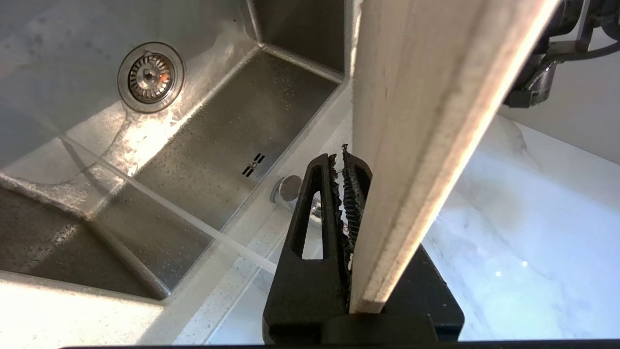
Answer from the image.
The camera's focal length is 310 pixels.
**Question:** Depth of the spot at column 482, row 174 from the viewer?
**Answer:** 24.3 inches

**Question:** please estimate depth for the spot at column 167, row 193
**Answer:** 20.9 inches

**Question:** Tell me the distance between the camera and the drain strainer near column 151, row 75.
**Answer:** 19.4 inches

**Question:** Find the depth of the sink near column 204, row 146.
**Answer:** 22.3 inches

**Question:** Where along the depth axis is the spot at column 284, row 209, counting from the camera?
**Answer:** 21.7 inches

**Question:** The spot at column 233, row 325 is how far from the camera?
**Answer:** 20.5 inches

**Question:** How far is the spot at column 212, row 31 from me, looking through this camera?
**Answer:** 21.7 inches

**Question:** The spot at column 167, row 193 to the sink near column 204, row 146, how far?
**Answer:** 4.1 inches

